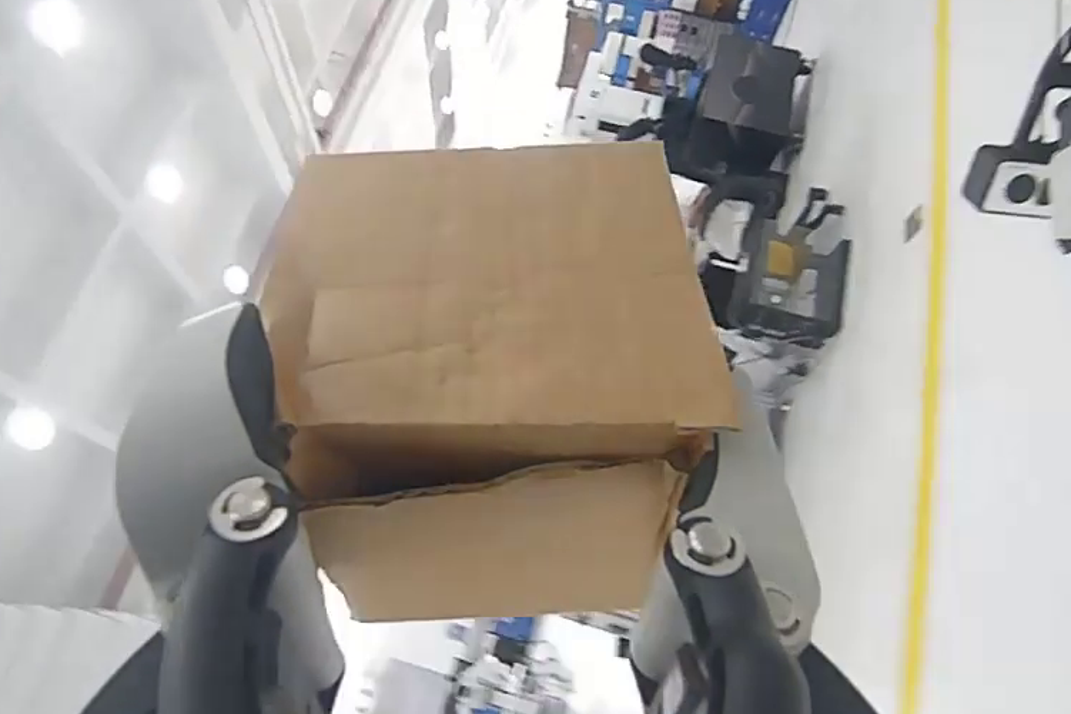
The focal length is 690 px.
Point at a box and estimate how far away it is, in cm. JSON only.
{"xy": [506, 384], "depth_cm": 11.0}
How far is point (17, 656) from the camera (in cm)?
562.0
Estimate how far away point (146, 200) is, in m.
6.415
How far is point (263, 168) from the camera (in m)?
7.430
